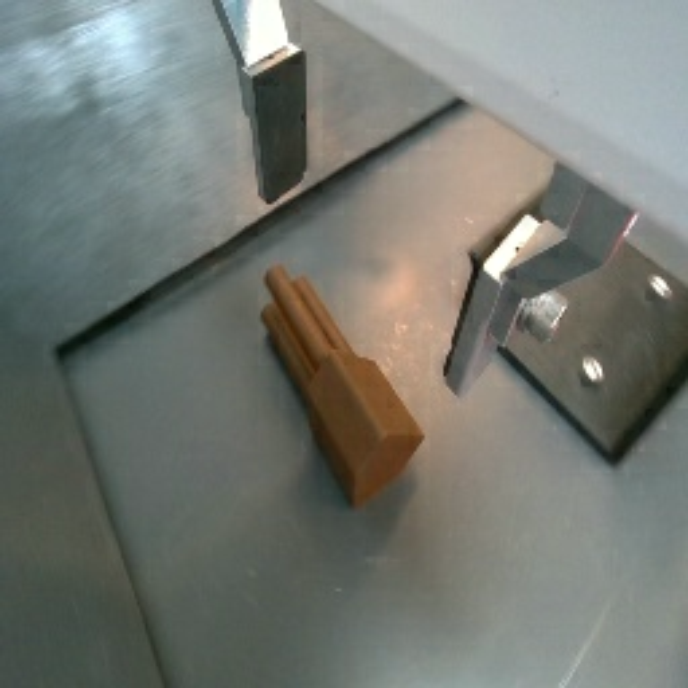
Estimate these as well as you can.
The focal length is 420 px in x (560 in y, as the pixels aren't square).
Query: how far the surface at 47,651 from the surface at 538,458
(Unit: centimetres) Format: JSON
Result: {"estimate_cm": 21.5}
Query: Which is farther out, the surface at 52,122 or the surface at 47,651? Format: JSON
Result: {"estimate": "surface at 52,122"}
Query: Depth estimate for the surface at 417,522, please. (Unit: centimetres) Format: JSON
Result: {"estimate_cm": 19.7}
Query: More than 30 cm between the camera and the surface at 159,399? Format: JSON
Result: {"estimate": false}
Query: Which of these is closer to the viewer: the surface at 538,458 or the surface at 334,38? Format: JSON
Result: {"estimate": "surface at 538,458"}
